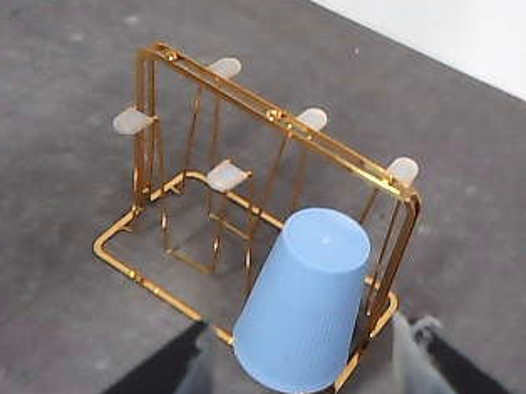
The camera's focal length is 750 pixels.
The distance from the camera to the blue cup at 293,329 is 18.5 in.
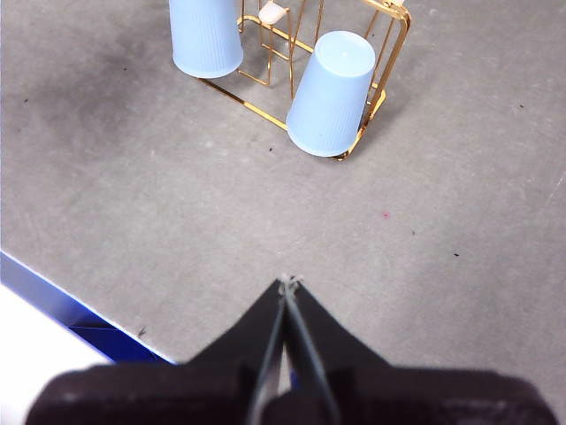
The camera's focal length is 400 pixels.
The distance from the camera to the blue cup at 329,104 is 14.8 in.
